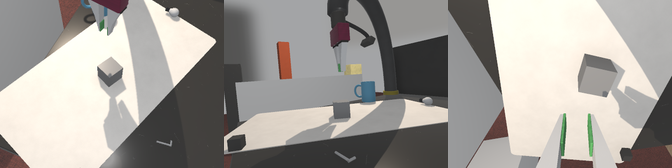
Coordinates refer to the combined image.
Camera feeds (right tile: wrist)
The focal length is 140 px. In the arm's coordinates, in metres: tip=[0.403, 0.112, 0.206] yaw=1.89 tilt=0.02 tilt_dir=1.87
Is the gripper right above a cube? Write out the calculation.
Cube: pixel (596, 75)
Going straight down, the gripper lands at: (575, 56)
Error right in the picture ≈ 0.032 m
Error up in the picture ≈ -0.011 m
Picture right, in the arm's axes = (cos(yaw), sin(yaw)) = (cos(1.89), sin(1.89)) = (-0.314, 0.949)
Picture up, in the arm's axes = (-sin(yaw), cos(yaw)) = (-0.949, -0.314)
Move = error right × picture right + error up × picture up = 0.032 × (-0.314, 0.949) + (-0.011) × (-0.949, -0.314) = (0.000, 0.034) m
Target = tip + move = (0.403, 0.112) + (0.000, 0.034) = (0.403, 0.146) m
Length of the move = √(0.000² + 0.034²) = 0.034 m
Lined up (within 0.02 m)? 0.034 ≥ 0.02, so no
